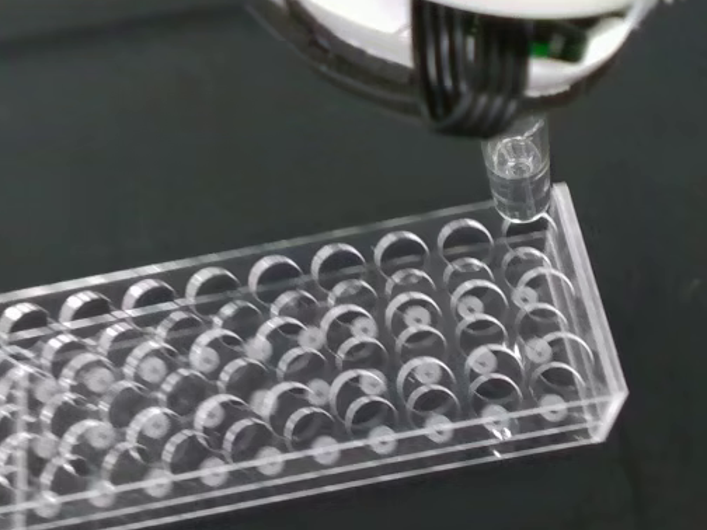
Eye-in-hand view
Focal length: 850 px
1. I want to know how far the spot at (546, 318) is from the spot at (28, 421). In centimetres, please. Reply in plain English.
Straight-line distance, the spot at (546, 318) to the spot at (28, 421): 23.1 centimetres.
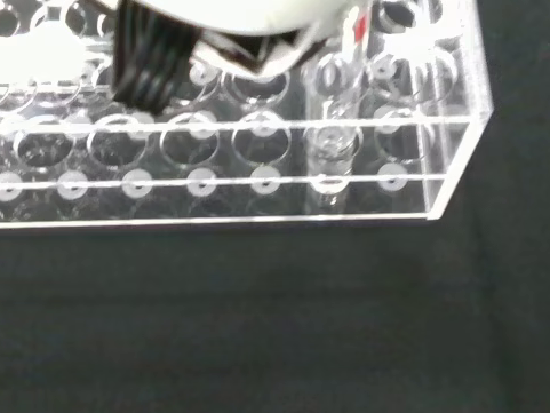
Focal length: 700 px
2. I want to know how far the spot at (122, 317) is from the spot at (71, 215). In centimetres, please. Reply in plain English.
Straight-line distance, the spot at (122, 317) to the spot at (71, 215): 4.6 centimetres.
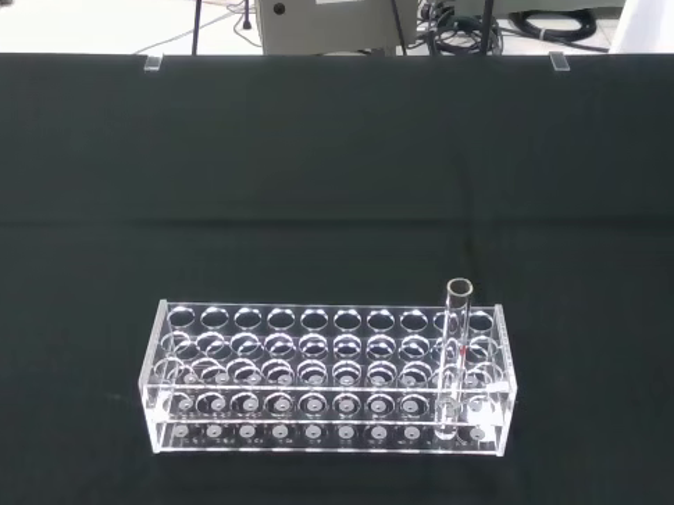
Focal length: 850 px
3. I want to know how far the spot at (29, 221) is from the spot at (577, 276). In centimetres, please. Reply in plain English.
Straight-line distance, the spot at (29, 221) to the spot at (577, 276): 51.3 centimetres.
